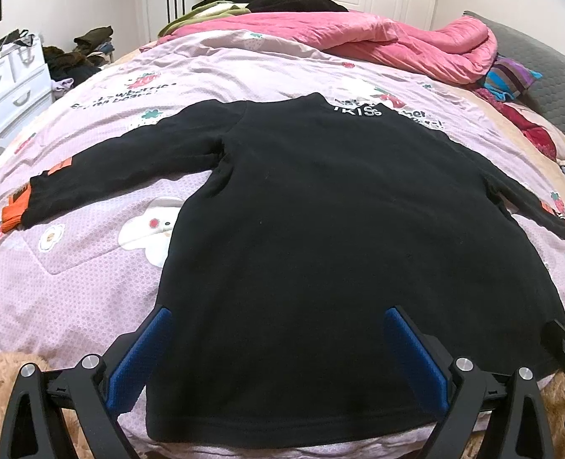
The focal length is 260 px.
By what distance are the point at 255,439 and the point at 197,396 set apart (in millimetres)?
45

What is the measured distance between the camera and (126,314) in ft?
0.500

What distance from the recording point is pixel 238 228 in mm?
197

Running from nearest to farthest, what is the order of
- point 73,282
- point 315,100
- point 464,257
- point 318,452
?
point 318,452 → point 73,282 → point 464,257 → point 315,100

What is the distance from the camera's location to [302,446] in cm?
11.9

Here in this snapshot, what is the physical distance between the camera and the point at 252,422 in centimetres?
12.3

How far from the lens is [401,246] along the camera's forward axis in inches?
8.19

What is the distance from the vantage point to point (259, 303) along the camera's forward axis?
0.162 meters

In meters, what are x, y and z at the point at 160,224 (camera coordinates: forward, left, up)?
(0.204, 0.104, 0.005)

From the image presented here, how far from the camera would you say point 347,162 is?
0.285 meters

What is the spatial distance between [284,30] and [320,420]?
37.18 inches

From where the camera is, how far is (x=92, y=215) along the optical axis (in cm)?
20.3

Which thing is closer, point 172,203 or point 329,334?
point 329,334

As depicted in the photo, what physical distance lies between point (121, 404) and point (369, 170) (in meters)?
0.298

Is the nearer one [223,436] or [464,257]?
[223,436]

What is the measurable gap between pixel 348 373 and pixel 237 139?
0.824ft

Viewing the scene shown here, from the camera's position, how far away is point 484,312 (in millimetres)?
169

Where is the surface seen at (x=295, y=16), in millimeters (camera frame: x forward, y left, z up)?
(705, -52, 780)

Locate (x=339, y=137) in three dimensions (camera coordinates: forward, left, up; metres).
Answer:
(0.323, -0.076, 0.123)

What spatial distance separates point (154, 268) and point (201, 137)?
166 mm

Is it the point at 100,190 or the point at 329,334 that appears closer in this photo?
the point at 329,334

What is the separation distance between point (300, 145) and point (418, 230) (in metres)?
0.163

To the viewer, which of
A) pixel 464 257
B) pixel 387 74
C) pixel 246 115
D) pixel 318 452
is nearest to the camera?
pixel 318 452
